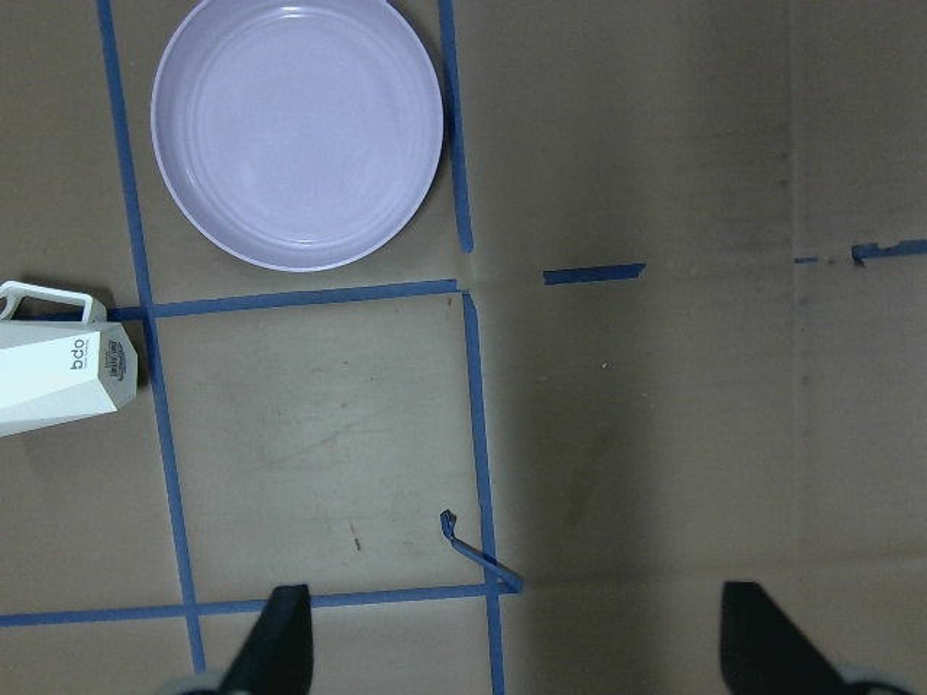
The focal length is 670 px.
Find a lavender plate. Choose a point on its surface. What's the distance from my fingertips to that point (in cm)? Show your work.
Where the fingertips would meet: pixel (519, 591), depth ≈ 16.0 cm
Lavender plate: pixel (297, 131), depth ≈ 47.1 cm
Ahead = object depth - fingertip depth = 47.1 - 16.0 = 31.1 cm
Right of the fingertips ≈ -13.1 cm
Down from the fingertips ≈ -21.1 cm
Total distance = √(ahead² + right² + down²) = √(31.1² + (-13.1)² + (-21.1)²) = 39.8 cm
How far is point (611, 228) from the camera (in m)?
0.48
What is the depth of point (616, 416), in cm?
50.2
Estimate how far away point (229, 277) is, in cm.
49.2
